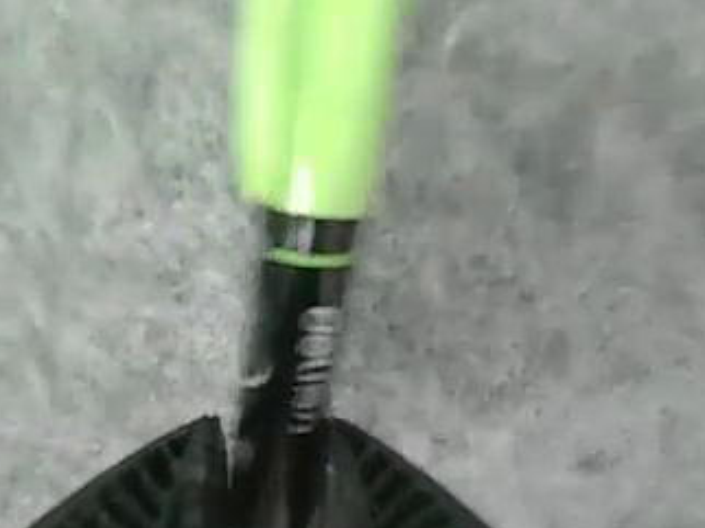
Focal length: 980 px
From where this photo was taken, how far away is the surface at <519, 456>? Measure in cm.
14.4 cm

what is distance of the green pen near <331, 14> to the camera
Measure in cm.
11.3 cm

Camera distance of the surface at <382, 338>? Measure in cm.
13.9 cm

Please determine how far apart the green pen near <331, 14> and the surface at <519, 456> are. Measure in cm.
7.0 cm

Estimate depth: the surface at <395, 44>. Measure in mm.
126 mm

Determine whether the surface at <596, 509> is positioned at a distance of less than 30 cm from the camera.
yep

